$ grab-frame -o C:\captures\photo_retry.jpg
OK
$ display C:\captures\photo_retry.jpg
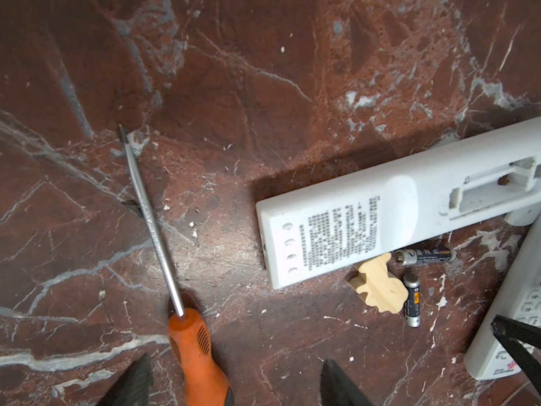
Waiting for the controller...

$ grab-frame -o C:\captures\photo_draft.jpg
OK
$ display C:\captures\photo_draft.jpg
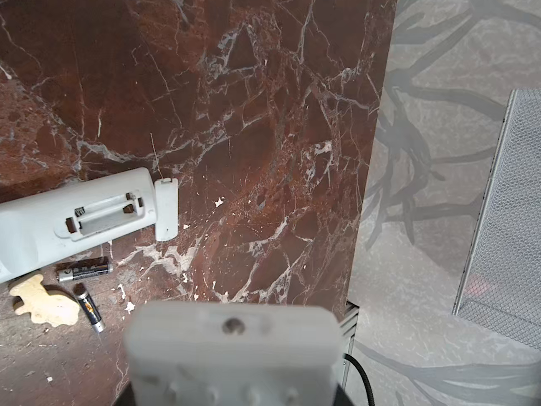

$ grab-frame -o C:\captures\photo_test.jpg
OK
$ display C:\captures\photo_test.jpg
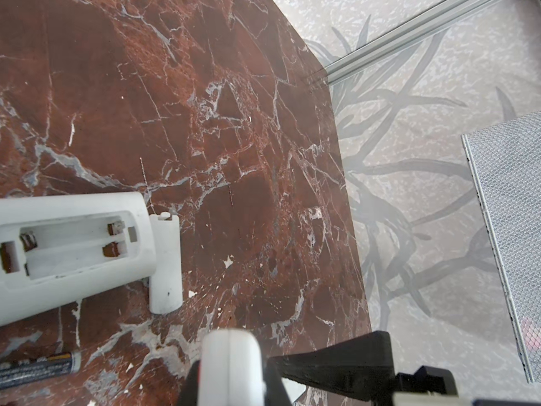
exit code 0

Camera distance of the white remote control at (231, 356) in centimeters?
It's about 6.5 centimeters away.
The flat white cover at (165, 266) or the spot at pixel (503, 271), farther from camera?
Farther: the spot at pixel (503, 271)
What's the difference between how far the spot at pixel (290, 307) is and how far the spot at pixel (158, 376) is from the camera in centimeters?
The spot at pixel (290, 307) is 15.3 centimeters farther back.
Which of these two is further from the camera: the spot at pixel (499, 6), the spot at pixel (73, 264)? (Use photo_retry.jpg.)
That's the spot at pixel (499, 6).
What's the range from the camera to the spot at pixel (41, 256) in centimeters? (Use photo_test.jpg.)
Approximately 11.5 centimeters.
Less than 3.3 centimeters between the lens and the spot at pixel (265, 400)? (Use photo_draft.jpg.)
no
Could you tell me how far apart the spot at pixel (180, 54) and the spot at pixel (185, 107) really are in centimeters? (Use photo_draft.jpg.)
It comes to 4.4 centimeters.
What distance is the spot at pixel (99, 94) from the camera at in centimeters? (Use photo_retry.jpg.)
Roughly 11.0 centimeters.
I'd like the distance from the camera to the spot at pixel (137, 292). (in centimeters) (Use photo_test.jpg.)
Looks like 16.4 centimeters.
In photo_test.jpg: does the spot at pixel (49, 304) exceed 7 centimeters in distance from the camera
yes
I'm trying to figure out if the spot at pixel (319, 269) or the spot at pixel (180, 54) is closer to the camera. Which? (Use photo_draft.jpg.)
The spot at pixel (180, 54) sits closer.
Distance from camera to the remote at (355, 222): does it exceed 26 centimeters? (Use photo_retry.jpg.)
no
